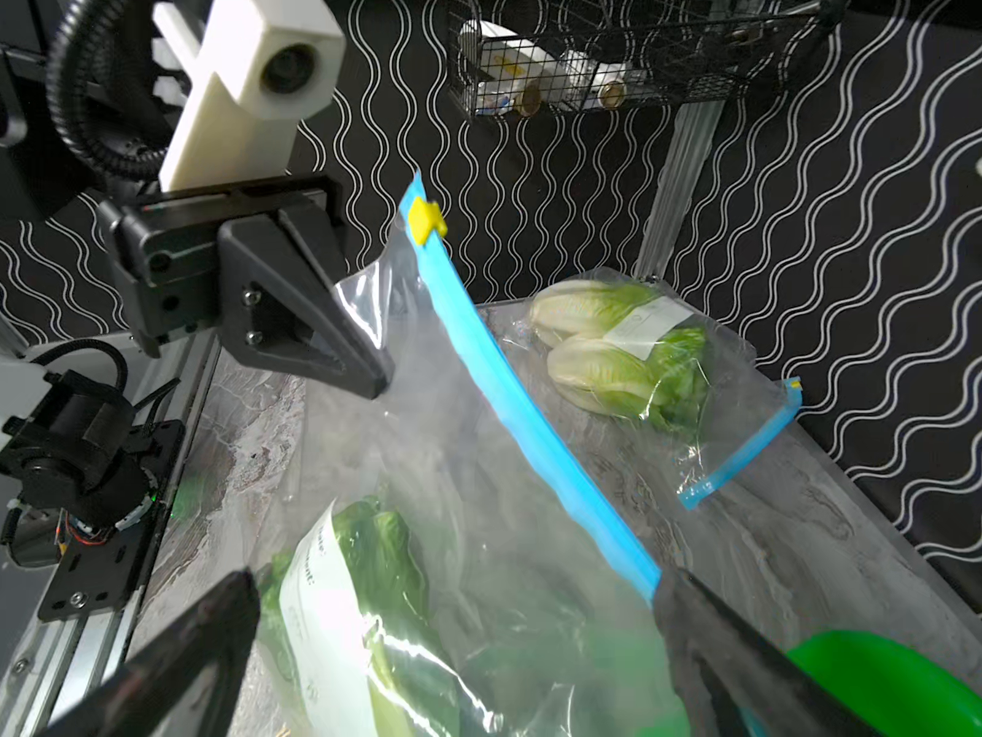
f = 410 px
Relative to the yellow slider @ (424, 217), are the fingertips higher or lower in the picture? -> Lower
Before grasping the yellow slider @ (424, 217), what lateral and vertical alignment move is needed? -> Left: 0.013 m and up: 0.067 m
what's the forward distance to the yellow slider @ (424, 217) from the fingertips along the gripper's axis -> 0.075 m
